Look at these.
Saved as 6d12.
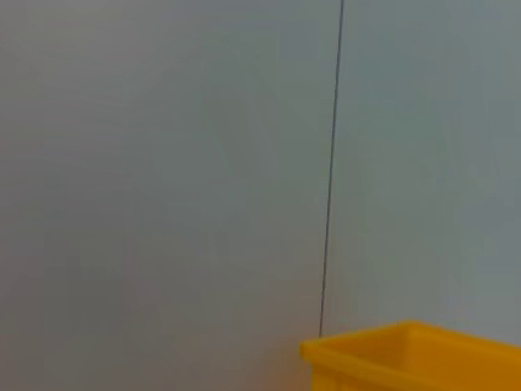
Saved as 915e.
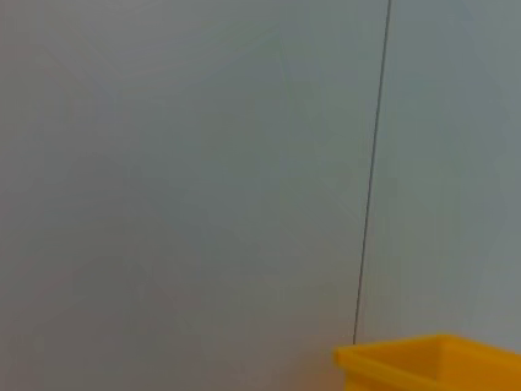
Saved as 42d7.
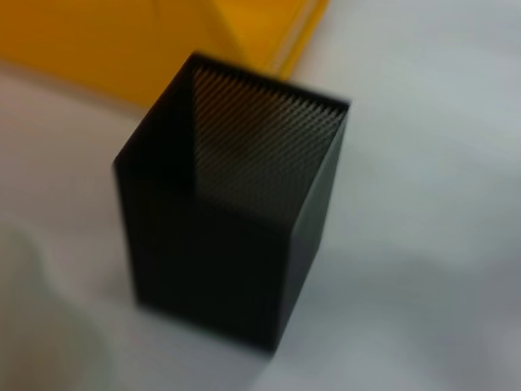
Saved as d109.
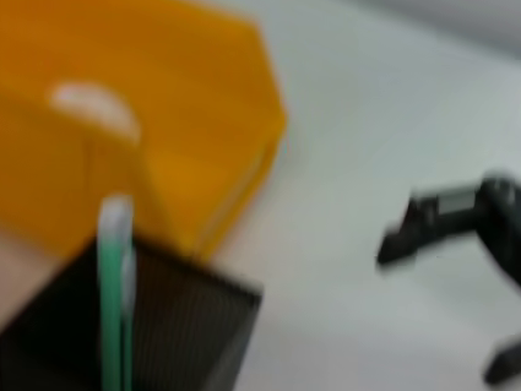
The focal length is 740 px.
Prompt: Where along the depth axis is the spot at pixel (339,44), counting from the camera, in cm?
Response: 67 cm.

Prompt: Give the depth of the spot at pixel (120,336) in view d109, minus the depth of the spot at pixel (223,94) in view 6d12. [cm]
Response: -22 cm.

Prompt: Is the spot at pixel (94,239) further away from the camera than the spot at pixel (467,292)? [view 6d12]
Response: No.

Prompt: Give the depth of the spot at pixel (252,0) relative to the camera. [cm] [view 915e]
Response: 50 cm.

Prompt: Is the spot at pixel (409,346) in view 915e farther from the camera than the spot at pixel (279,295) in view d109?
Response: Yes.

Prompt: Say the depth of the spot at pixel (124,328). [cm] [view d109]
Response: 30 cm.

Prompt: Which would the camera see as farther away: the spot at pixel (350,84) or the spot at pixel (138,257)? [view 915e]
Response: The spot at pixel (350,84).

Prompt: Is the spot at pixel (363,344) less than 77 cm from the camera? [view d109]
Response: Yes.

